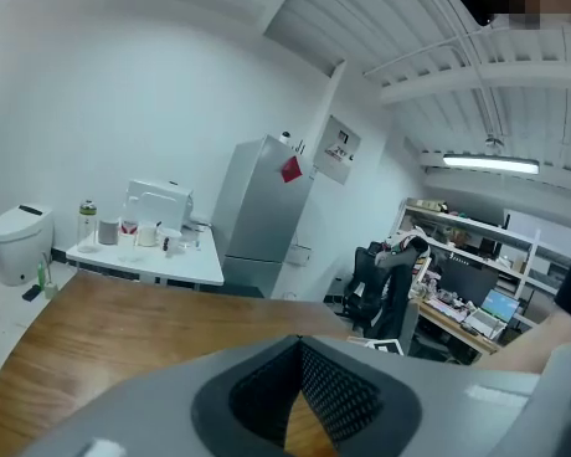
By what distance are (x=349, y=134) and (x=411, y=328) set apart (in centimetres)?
196.5

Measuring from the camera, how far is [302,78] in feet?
5.718

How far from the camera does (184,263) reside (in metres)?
0.734

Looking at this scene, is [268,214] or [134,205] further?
[268,214]

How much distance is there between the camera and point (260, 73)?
5.170 feet

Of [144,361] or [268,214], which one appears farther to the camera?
[268,214]

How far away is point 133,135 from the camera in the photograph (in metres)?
1.289

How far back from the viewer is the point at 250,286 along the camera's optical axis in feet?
4.621

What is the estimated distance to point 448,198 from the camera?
302.8 cm

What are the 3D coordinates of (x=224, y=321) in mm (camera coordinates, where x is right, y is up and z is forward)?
(-191, -279, 520)

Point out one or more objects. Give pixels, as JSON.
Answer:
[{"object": "table", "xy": [108, 330]}]

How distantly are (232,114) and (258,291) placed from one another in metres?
1.558

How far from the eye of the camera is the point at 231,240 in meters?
1.227

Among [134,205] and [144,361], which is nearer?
[144,361]

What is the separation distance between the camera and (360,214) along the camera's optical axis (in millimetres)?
2295

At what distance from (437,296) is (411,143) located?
2495mm

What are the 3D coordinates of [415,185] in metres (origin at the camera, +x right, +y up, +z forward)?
(2.349, 0.830, 2.990)

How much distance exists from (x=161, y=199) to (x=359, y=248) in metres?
1.982
